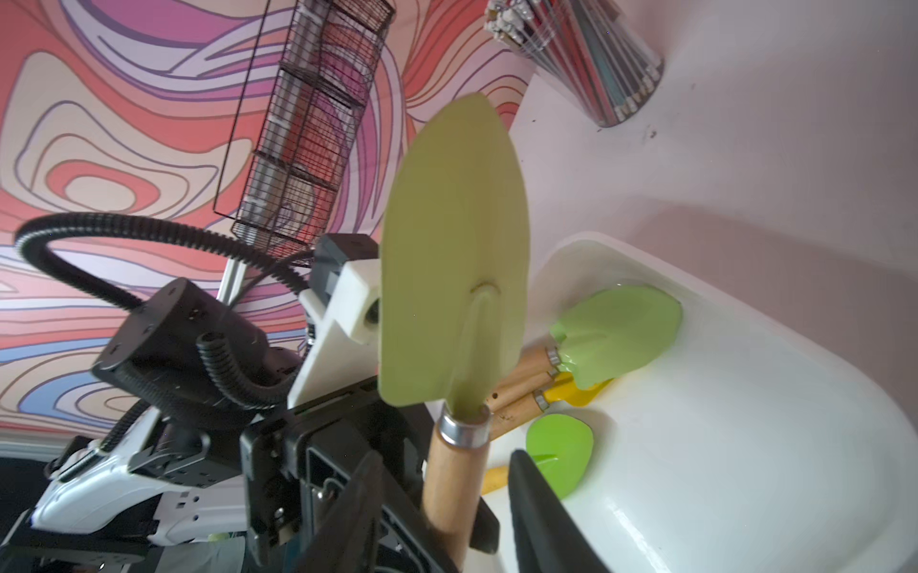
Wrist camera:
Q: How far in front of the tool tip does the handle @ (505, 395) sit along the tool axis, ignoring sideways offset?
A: The handle @ (505, 395) is 19.6 cm ahead.
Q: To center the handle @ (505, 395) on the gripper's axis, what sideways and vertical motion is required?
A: Move the gripper 6.4 cm right and 16.2 cm down.
